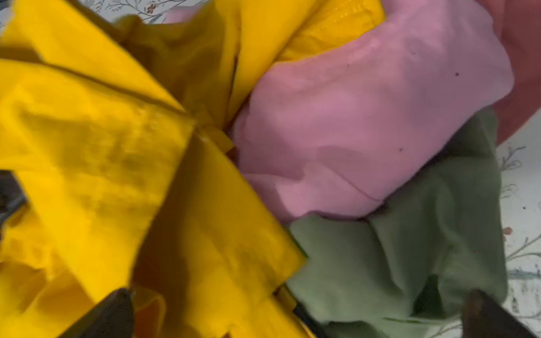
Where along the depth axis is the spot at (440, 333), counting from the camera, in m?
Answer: Roughly 0.242 m from the viewpoint.
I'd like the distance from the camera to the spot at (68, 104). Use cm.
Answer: Looks like 15.1 cm.
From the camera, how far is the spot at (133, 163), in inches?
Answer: Looks like 5.6 in.
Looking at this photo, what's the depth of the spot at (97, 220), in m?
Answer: I'd say 0.137 m.
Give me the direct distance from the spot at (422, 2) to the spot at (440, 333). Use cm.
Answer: About 21.2 cm.
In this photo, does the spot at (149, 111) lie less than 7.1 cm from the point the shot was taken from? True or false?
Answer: False
